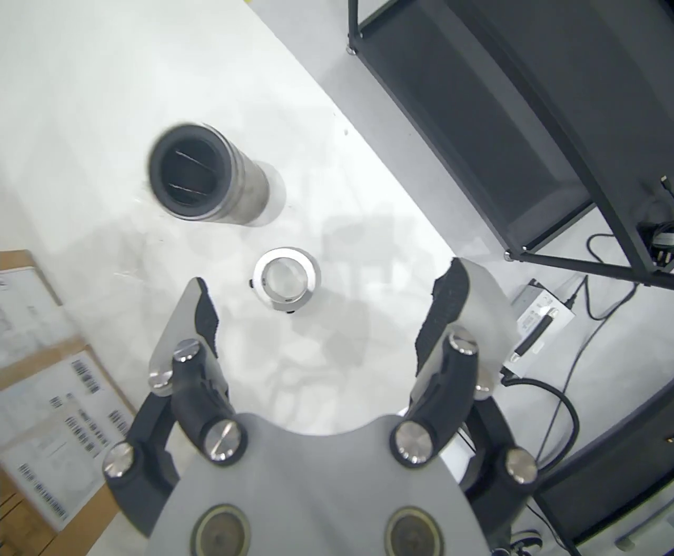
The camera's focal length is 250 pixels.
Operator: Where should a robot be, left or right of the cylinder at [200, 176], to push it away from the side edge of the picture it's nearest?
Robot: left
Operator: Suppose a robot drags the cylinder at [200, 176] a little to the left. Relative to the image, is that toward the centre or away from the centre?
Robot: away from the centre
